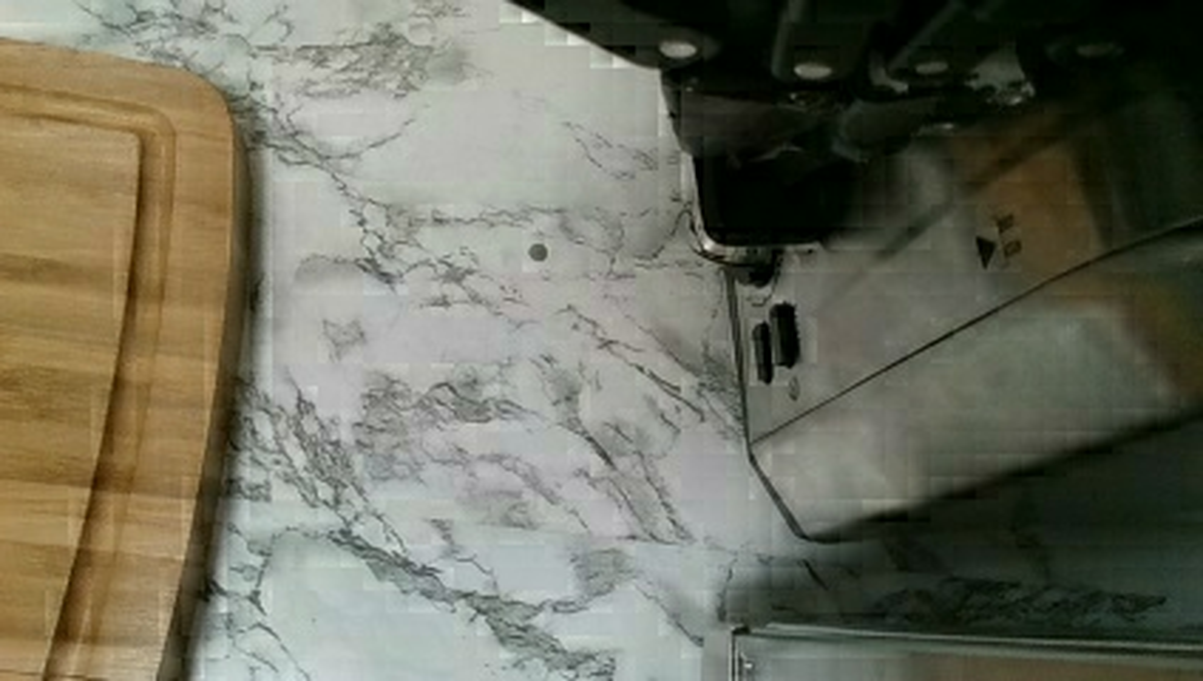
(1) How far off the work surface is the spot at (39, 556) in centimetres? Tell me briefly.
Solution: Its height is 1.8 centimeters.
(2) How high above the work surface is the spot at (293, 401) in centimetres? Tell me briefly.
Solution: Its height is 0.0 centimeters.
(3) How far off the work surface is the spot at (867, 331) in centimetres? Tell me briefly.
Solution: It's 10.0 centimeters up.
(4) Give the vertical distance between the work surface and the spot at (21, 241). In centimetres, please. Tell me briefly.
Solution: It's 1.8 centimeters up.
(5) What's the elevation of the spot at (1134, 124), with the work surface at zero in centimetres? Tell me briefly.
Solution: Its height is 16.7 centimeters.
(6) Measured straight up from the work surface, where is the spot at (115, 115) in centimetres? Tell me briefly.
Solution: Its height is 1.8 centimeters.
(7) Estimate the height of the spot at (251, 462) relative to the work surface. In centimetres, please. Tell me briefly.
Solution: It's 0.0 centimeters up.
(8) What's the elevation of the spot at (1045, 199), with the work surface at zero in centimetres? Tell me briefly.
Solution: It's 15.3 centimeters up.
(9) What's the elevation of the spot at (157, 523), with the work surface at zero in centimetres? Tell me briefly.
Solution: Its height is 1.8 centimeters.
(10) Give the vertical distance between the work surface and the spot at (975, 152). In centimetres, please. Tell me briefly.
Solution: It's 14.3 centimeters up.
